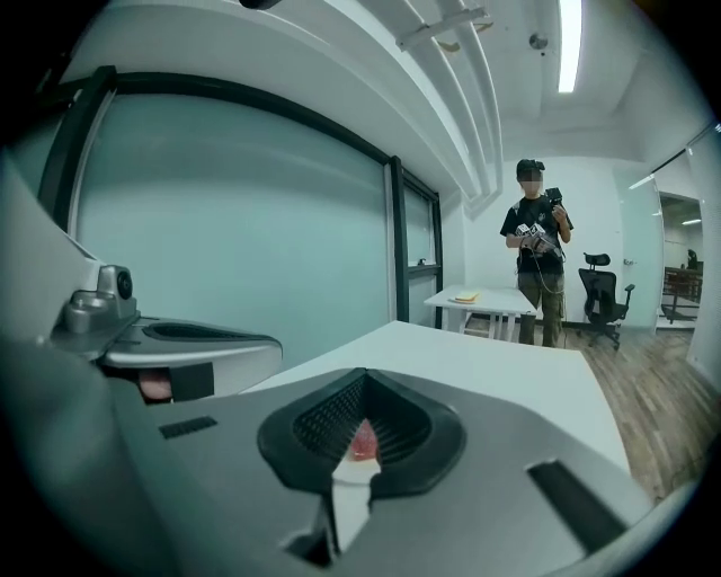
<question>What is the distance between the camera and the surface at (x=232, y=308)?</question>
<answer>54.8 cm</answer>
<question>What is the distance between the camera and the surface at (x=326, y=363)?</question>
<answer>38.3 cm</answer>
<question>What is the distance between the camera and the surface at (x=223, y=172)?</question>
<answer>46.0 cm</answer>
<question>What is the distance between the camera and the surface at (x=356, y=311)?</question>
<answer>104.8 cm</answer>
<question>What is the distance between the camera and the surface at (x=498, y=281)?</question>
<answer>222.4 cm</answer>
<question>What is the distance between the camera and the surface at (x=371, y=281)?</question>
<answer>112.7 cm</answer>
